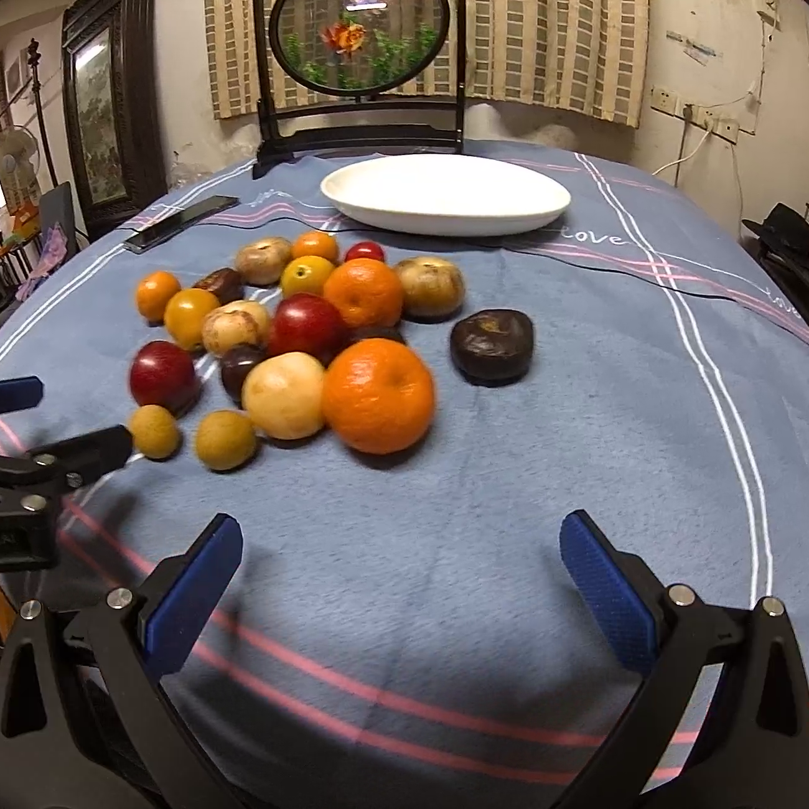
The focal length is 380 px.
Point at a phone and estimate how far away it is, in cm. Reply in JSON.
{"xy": [174, 223], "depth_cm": 38.8}
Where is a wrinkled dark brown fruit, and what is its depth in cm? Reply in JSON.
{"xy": [492, 343], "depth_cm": 17.9}
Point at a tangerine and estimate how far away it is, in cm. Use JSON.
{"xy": [378, 397], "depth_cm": 13.8}
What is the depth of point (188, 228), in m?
0.385
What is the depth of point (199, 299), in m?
0.207
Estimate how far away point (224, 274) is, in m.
0.243
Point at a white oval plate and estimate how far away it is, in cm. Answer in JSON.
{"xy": [430, 195], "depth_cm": 38.1}
